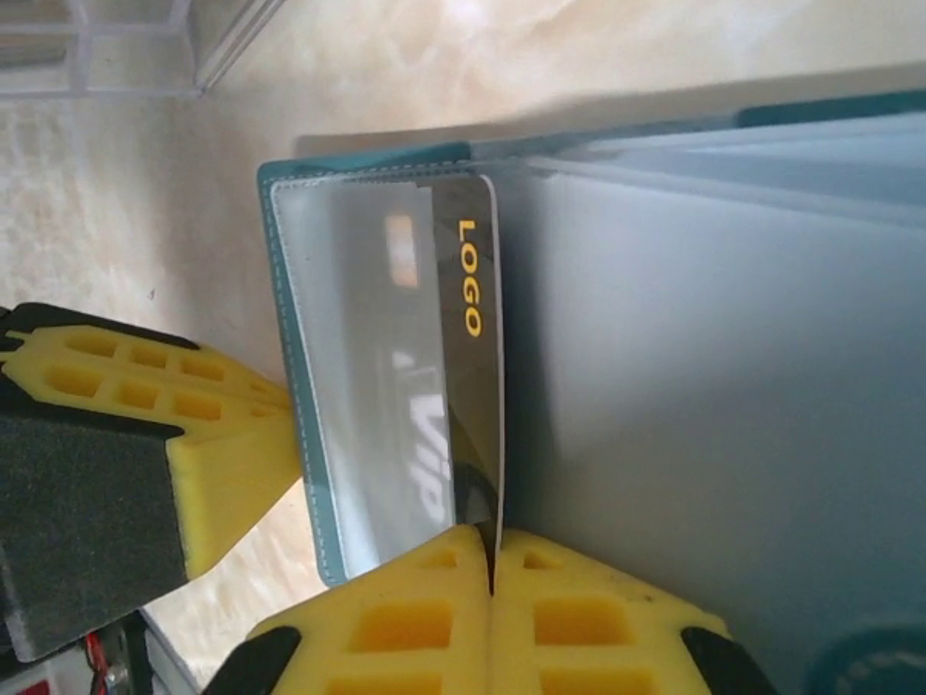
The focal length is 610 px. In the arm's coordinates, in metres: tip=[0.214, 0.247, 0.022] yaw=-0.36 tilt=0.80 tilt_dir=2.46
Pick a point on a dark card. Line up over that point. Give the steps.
Dark card: pixel (472, 373)
Where the gripper would land: (548, 528)
Gap right in the image ≈ -0.007 m
Gap up in the image ≈ 0.028 m
Image right, in the arm's axes = (cos(yaw), sin(yaw)) = (cos(-0.36), sin(-0.36)) = (0.936, -0.352)
Image up, in the arm's axes = (-sin(yaw), cos(yaw)) = (0.352, 0.936)
Move = gap right × image right + gap up × image up = -0.007 × (0.936, -0.352) + 0.028 × (0.352, 0.936) = (0.003, 0.029) m
Target = tip + move = (0.214, 0.247) + (0.003, 0.029) = (0.217, 0.276) m
Length of the move = √(0.003² + 0.029²) = 0.029 m
Lined up before the move (within 0.02 m)? 0.029 ≥ 0.02, so no
